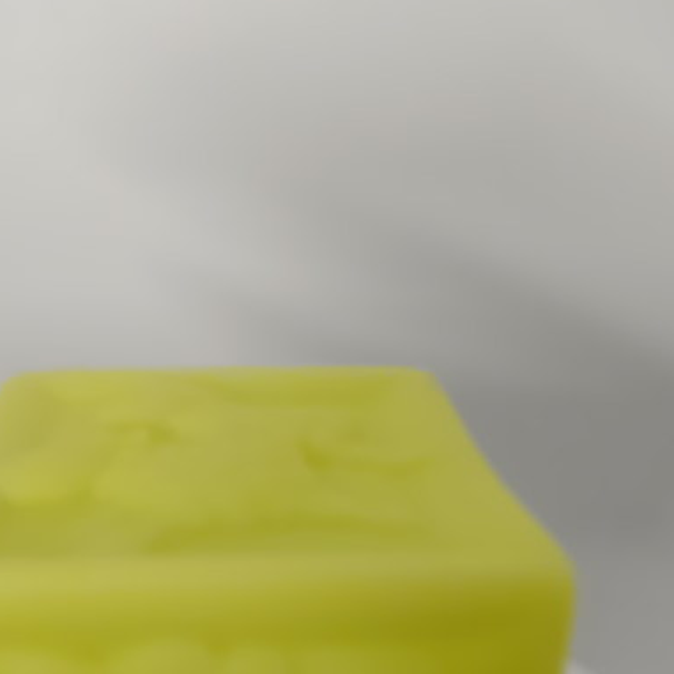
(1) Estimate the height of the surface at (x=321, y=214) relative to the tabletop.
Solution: Its height is 0.0 centimetres.
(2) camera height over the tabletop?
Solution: The camera is at 22.1 centimetres.
